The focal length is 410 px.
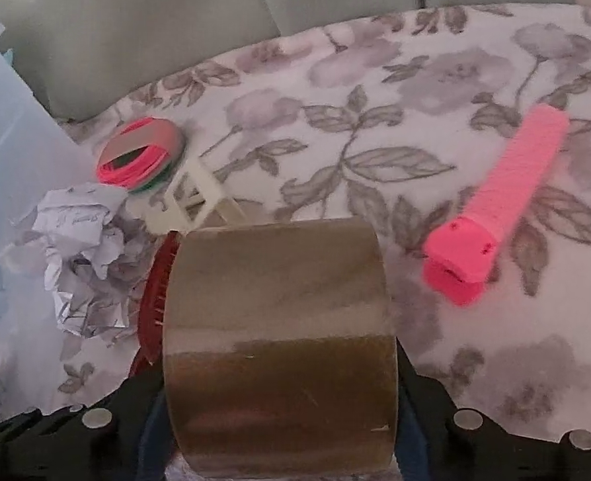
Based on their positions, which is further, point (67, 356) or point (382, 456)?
point (67, 356)

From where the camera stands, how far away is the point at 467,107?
213 mm

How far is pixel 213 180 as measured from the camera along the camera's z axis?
218 millimetres

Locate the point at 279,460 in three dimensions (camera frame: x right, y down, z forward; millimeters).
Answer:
(-4, 55, 92)

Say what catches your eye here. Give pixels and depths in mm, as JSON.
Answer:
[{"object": "pink hair roller", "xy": [502, 204], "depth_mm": 153}]

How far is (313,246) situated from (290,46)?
0.771 feet

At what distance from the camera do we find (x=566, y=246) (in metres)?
0.154

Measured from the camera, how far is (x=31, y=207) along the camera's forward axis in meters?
0.222

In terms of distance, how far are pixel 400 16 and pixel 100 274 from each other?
267 millimetres

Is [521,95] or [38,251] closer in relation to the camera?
[521,95]

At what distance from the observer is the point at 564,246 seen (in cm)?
15.4

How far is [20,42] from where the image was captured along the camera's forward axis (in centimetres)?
27.3

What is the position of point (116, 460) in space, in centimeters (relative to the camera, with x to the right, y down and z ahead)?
(-3.6, 4.5, 6.8)

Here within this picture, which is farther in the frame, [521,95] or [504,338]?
[521,95]

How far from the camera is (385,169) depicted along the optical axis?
0.214 meters

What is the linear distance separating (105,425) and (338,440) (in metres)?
0.055

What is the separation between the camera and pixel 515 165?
0.528 ft

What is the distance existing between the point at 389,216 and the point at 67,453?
170 mm
